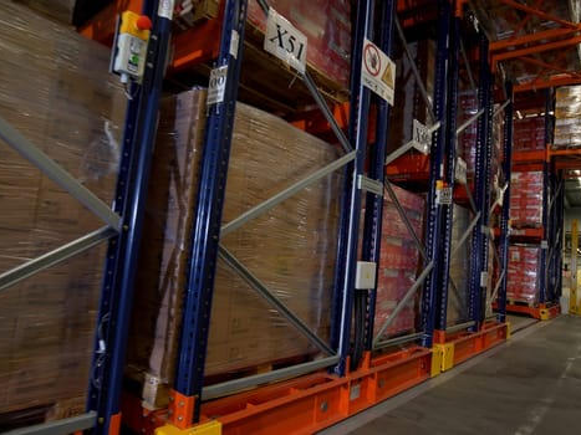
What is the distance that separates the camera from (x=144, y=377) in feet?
6.52

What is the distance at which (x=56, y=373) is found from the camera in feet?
5.53

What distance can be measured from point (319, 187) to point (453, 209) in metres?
2.44

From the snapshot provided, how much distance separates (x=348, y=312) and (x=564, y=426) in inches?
70.8

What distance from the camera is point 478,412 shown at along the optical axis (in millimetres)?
3031

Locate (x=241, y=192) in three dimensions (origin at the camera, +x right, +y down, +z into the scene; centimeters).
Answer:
(-27, -14, 218)

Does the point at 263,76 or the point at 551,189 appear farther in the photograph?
the point at 551,189

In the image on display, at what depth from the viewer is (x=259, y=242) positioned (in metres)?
2.28

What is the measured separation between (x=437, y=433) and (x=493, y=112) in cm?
474

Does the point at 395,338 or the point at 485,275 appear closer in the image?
the point at 395,338

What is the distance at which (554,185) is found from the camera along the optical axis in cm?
1076

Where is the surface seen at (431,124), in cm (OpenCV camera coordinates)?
(151, -99, 415)

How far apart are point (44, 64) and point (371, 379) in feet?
9.61

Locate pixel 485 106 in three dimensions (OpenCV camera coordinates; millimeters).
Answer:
(2672, -1521, 5282)

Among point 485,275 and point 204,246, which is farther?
point 485,275

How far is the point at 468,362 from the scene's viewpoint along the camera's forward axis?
4.59 m

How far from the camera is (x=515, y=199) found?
9087 mm

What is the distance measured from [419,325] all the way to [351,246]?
5.84 ft

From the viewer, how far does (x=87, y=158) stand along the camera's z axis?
70.8 inches

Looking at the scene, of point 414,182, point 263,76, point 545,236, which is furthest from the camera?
point 545,236

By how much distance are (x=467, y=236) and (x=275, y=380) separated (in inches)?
140

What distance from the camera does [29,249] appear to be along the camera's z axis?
1.60 meters

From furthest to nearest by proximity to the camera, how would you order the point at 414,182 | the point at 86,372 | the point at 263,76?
the point at 414,182, the point at 263,76, the point at 86,372
